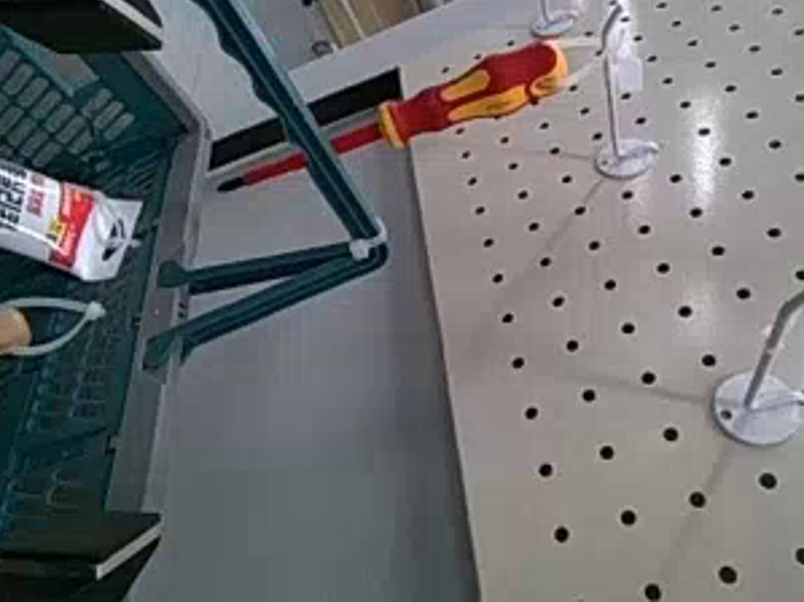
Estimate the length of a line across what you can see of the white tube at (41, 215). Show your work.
Real size: about 4.2 cm
Edge pixels: (27, 257), (53, 180)
Apparent size = sqrt((53 - 27)^2 + (257 - 180)^2) = 81 px
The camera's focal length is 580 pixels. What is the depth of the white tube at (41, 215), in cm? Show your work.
Distance = focal length * real size / apparent size = 580 * 4.2 / 81 = 30.1 cm
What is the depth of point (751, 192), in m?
0.315
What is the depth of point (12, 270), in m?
0.327
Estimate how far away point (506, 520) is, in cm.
25.7
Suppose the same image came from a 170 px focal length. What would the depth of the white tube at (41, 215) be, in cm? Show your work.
Distance = focal length * real size / apparent size = 170 * 4.2 / 81 = 8.8 cm
